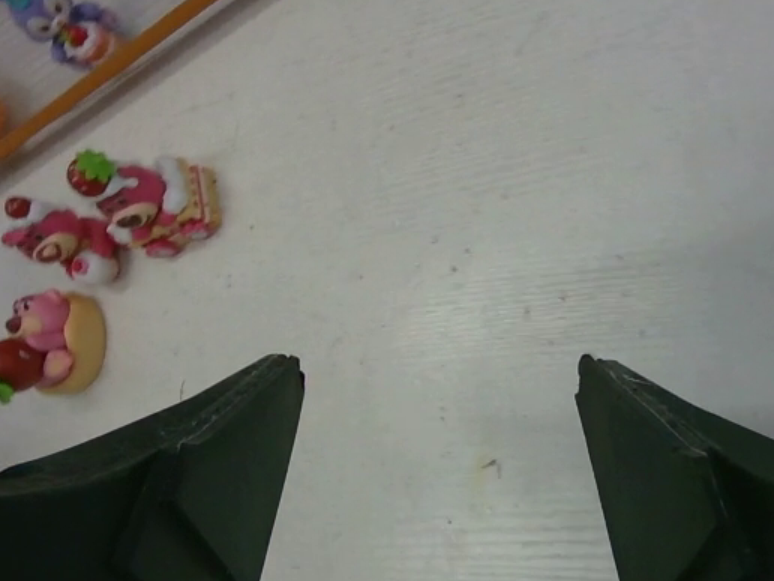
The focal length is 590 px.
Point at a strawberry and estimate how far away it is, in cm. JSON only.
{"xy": [92, 170], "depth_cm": 27.7}
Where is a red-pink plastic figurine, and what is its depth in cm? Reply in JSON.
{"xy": [45, 231], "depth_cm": 31.6}
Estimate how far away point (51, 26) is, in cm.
35.6
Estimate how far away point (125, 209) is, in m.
0.296
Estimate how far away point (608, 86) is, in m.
0.250
